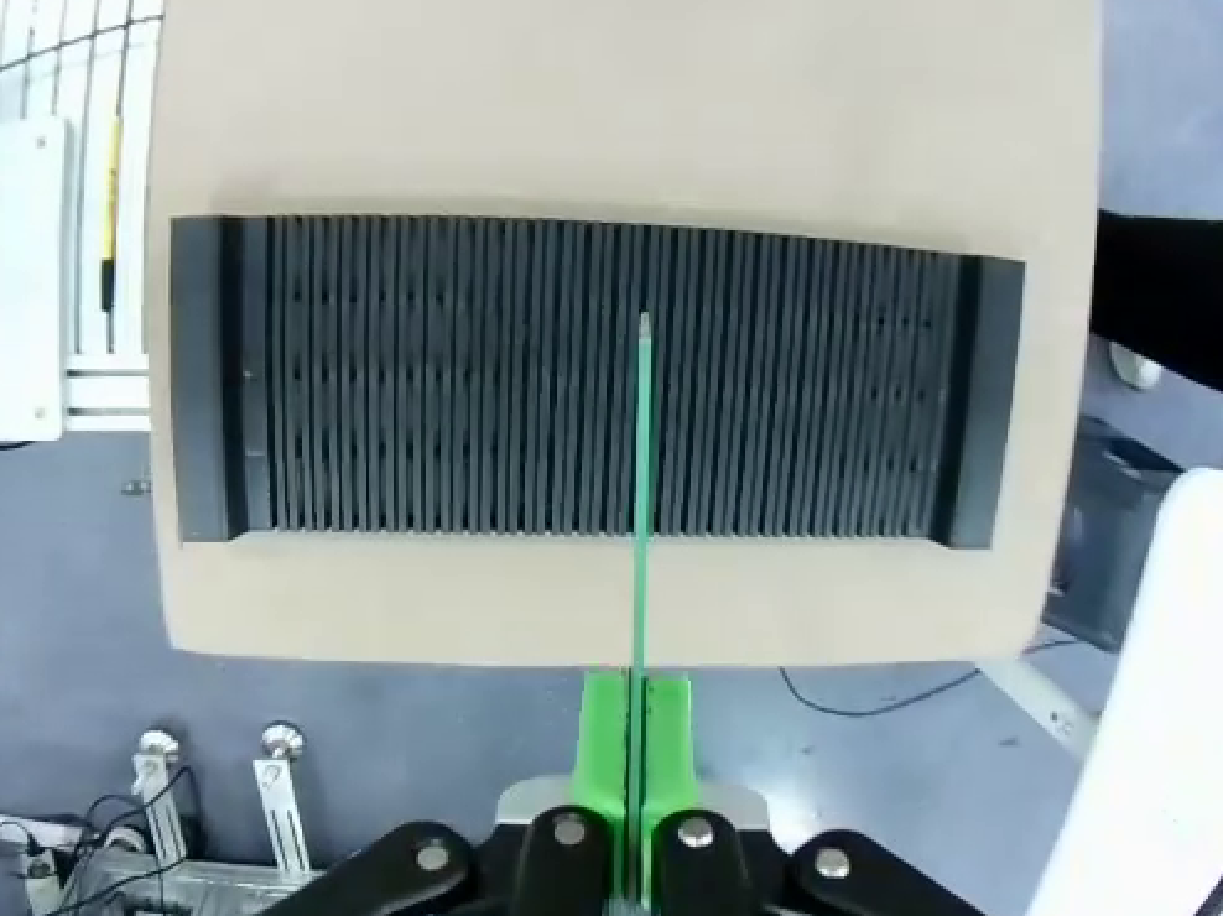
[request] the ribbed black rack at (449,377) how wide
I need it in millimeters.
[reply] 176 mm
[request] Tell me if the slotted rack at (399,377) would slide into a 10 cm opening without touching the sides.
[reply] No
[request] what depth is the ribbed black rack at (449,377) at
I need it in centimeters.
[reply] 47.6 cm
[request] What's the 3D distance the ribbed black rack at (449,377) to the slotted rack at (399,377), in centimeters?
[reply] 2.7 cm
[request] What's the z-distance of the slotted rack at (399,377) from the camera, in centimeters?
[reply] 47.3 cm
